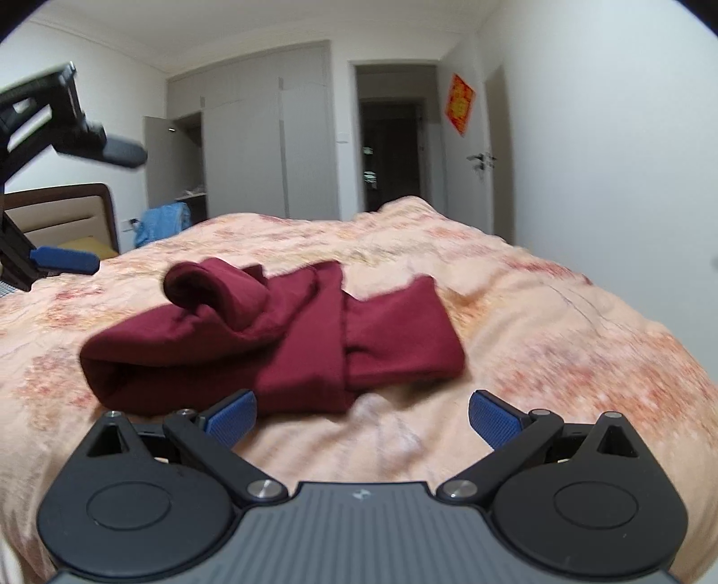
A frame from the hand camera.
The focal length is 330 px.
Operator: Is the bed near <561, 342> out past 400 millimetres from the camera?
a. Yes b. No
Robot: b
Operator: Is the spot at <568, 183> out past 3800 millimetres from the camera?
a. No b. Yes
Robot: a
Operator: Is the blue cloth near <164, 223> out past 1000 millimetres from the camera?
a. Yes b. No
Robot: a
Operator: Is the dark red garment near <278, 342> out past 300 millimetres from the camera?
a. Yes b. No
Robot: b
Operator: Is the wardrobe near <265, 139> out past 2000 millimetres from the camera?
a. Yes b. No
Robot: a
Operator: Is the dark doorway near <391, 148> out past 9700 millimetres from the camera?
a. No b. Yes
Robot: a
